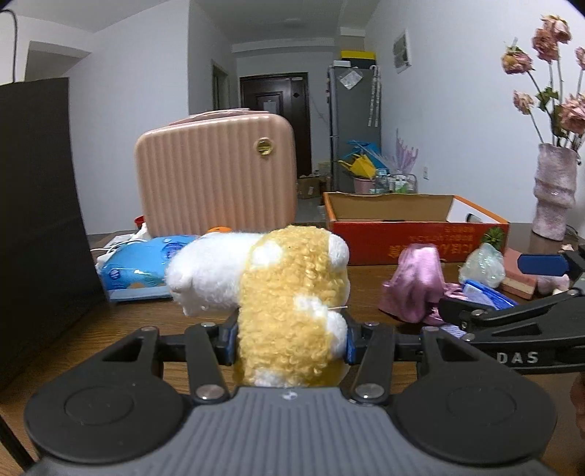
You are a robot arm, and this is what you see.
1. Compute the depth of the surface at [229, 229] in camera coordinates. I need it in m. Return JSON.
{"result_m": 0.45}
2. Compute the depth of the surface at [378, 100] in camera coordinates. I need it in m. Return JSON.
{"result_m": 2.62}
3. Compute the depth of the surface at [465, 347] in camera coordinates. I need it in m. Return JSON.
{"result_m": 0.08}
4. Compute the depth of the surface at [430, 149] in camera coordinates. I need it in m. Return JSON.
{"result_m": 1.64}
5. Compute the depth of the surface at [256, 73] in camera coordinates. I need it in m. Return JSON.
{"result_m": 4.02}
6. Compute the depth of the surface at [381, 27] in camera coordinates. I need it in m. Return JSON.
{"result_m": 2.08}
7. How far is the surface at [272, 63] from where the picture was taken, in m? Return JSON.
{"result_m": 3.94}
